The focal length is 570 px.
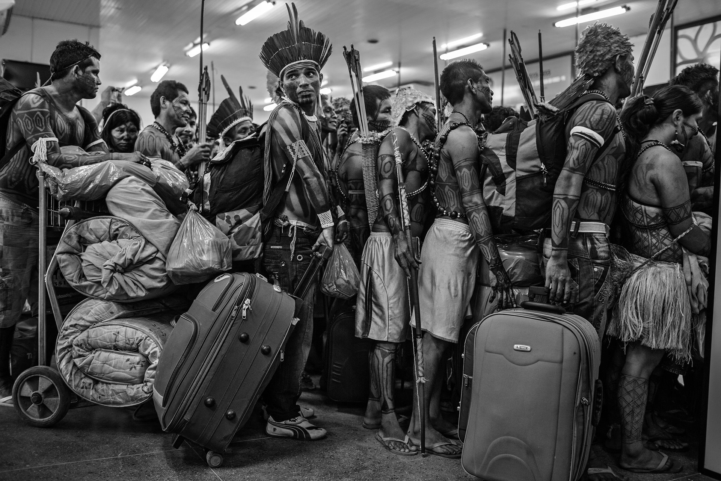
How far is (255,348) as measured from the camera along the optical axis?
2.34 m

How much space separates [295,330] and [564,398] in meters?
1.28

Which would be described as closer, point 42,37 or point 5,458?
point 5,458

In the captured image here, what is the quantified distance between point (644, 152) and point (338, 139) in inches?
101

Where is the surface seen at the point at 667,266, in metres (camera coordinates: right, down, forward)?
(1.31, 0.11, 2.42)

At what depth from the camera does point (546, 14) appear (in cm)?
918

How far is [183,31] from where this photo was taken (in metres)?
10.6

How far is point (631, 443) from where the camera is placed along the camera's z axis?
244cm

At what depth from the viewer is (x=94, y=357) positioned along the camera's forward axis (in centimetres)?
254

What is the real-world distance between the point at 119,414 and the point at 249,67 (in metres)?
11.5

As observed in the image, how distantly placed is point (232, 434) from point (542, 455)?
118cm

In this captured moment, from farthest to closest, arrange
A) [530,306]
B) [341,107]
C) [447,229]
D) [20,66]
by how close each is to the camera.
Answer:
[20,66], [341,107], [447,229], [530,306]

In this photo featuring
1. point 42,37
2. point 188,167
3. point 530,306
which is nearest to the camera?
point 530,306

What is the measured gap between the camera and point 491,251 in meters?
2.46

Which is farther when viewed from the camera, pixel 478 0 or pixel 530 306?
pixel 478 0

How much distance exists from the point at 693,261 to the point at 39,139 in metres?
3.04

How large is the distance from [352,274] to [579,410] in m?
1.23

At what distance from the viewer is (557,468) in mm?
1933

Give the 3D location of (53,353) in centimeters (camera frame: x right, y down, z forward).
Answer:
(-194, 71, 358)

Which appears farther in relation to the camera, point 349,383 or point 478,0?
point 478,0

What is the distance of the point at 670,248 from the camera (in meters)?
2.44

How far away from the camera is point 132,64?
1309 centimetres

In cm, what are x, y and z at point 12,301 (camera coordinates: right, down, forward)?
(-190, 34, 309)
